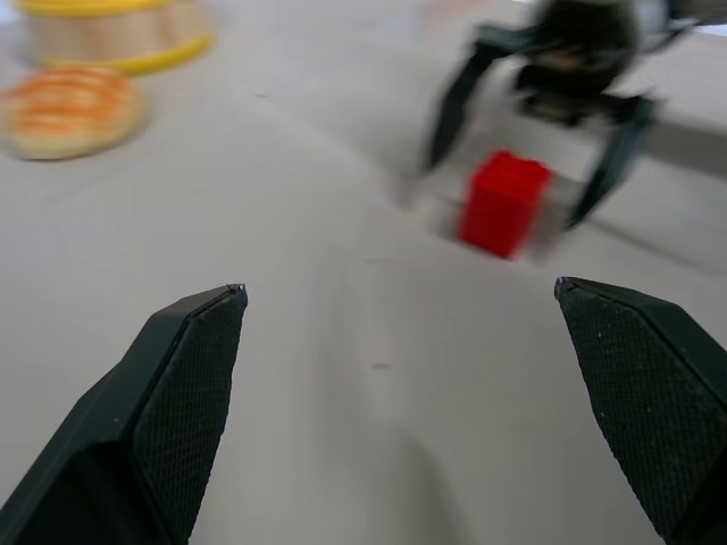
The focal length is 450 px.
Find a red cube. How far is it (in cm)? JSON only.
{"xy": [508, 186], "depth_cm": 22.1}
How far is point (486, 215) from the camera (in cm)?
23.4
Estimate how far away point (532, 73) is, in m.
0.254
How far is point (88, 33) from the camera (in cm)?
38.8
